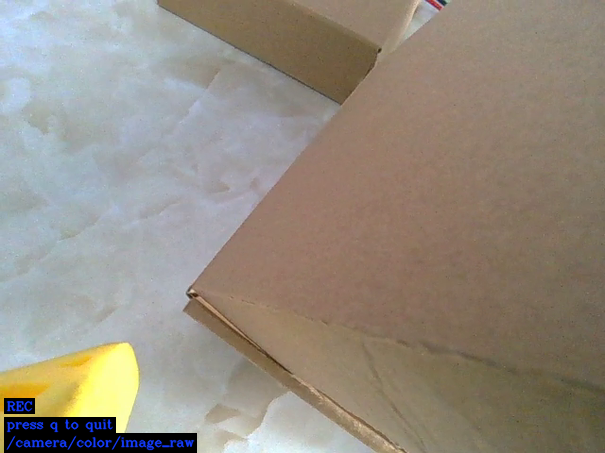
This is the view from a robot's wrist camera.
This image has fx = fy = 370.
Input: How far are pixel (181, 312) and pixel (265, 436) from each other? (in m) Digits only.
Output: 0.069
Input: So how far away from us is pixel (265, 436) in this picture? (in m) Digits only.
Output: 0.167
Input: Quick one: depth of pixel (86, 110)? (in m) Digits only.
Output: 0.211
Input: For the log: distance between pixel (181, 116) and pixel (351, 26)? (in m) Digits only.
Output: 0.114
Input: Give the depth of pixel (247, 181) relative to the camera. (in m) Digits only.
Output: 0.217
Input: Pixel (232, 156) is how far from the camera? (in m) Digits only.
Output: 0.221
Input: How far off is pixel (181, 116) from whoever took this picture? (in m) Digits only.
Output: 0.224
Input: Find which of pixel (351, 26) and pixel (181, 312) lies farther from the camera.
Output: pixel (351, 26)
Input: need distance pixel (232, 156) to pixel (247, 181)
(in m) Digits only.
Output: 0.019
